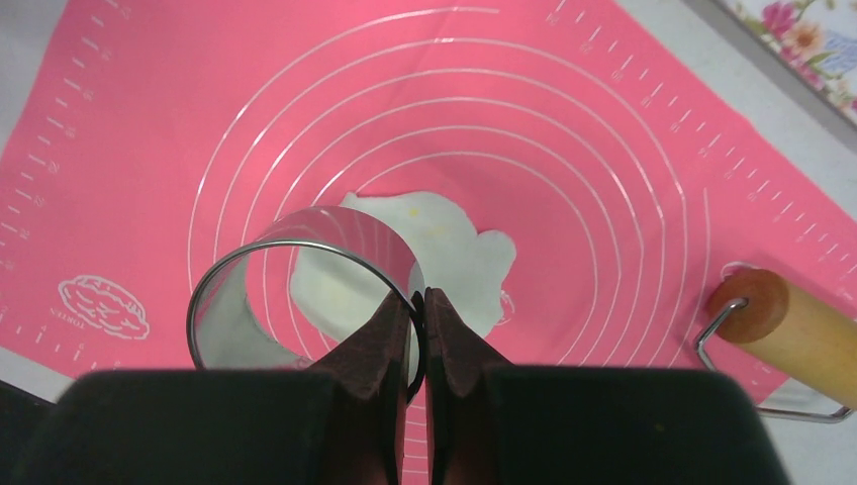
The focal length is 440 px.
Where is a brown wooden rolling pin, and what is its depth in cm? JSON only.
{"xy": [786, 327], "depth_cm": 19.3}
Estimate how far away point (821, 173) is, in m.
0.21
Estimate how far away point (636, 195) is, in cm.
21.1
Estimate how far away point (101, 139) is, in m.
0.19
